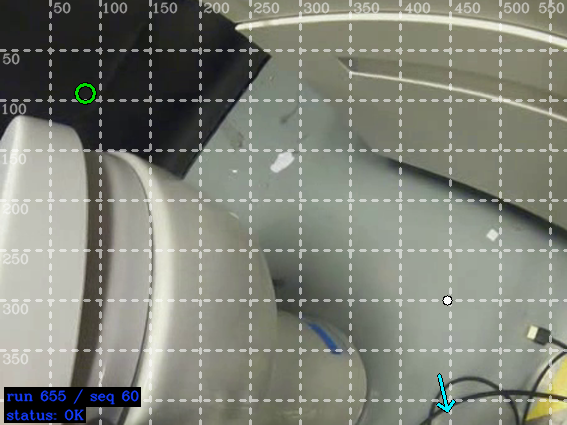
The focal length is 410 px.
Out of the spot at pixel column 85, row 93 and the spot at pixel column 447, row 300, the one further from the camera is the spot at pixel column 85, row 93.
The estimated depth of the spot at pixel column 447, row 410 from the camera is 36.1 centimeters.
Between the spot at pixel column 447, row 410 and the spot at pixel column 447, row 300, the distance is 13.7 centimeters.
